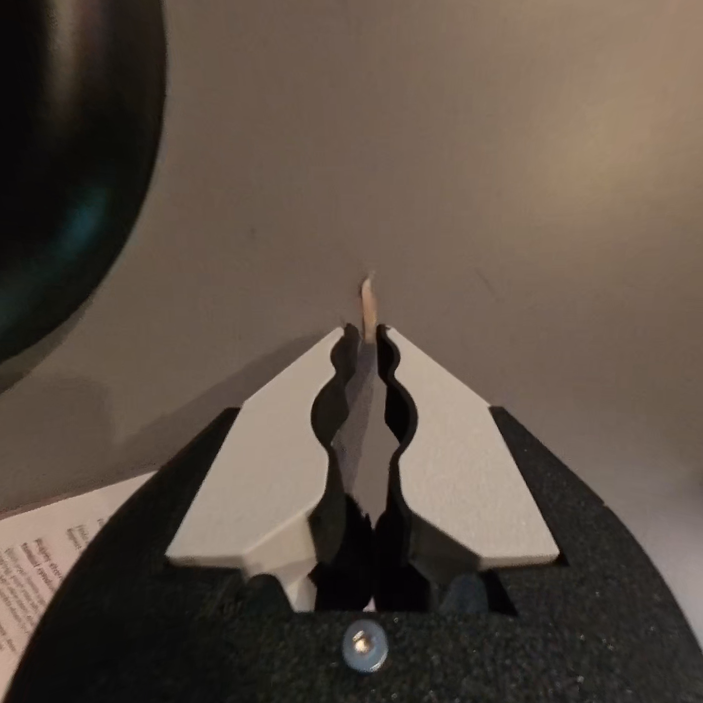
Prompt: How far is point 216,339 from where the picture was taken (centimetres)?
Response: about 16.0 centimetres

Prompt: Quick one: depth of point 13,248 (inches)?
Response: about 5.2 inches

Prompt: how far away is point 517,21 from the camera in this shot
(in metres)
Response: about 0.143 metres

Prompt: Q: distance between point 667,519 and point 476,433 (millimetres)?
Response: about 167 millimetres

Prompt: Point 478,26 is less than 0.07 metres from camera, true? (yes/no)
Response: no

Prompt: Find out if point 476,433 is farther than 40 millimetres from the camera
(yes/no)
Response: yes

